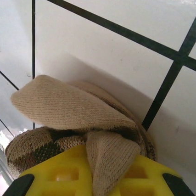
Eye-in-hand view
Input: Which side would I find the argyle sock at [70, 108] on relative to my fingers, left or right?
Output: left
Input: Need depth of the argyle sock at [70, 108] from the camera.
Output: 3.2in
Input: What vertical correction in the tool frame aligns the tool tip with the argyle sock at [70, 108]?
Output: up: 1.1in
